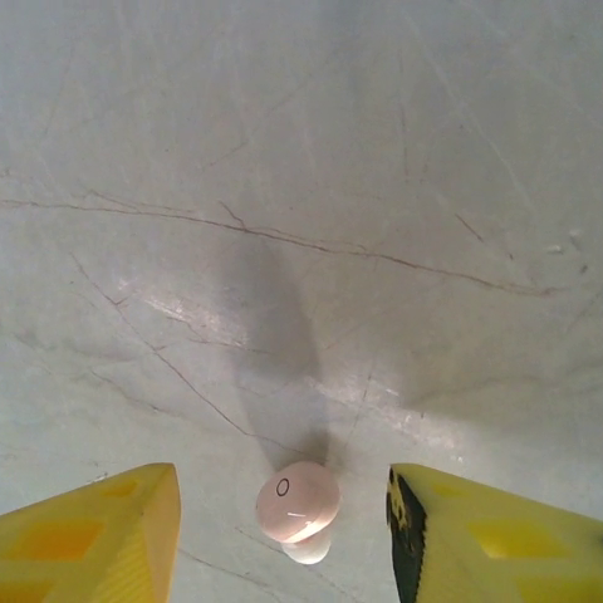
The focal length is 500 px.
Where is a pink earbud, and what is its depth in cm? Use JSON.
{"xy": [297, 503], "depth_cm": 11.5}
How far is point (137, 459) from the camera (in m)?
0.136
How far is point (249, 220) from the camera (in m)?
0.104
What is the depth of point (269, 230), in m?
0.103
